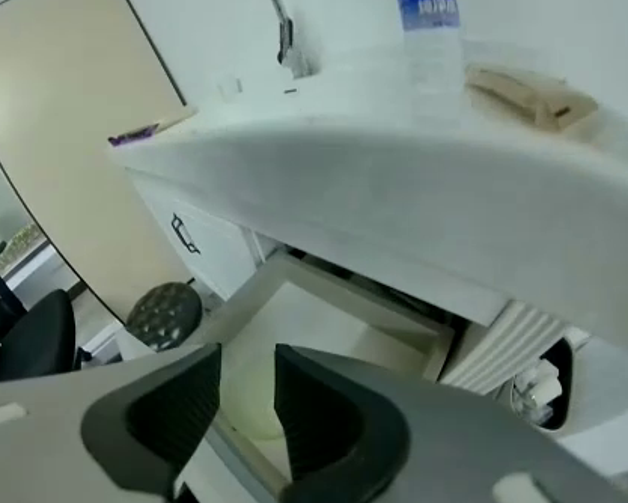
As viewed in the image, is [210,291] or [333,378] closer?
[333,378]

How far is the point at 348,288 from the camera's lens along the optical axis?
294 millimetres

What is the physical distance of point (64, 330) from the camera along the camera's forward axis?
460 millimetres

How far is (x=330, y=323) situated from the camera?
0.32 metres

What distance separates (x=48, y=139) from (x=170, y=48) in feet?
2.29

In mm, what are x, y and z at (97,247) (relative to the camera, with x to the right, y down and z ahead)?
(-1011, 0, 765)

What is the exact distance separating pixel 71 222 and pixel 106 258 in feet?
0.81

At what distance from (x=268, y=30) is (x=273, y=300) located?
704 millimetres

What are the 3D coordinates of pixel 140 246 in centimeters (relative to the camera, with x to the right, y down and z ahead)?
(-85.5, -1.5, 92.1)

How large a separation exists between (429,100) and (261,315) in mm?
347

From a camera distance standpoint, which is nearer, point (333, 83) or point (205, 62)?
point (333, 83)

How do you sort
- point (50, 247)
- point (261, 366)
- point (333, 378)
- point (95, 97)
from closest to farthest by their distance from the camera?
point (333, 378) → point (261, 366) → point (95, 97) → point (50, 247)

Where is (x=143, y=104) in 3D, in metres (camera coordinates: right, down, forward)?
(-0.763, -0.705, 0.743)

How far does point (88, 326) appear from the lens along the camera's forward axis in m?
1.12

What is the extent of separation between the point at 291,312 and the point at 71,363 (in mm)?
780

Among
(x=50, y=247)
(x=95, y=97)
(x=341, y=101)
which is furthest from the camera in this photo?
(x=50, y=247)

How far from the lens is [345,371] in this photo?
3.31 inches

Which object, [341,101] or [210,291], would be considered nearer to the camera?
[341,101]

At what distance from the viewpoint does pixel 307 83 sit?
1.506 ft

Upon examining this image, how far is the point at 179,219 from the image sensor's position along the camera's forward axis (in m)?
0.49

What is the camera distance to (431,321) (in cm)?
24.8

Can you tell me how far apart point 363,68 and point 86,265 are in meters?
1.33

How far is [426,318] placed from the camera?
25.1 centimetres
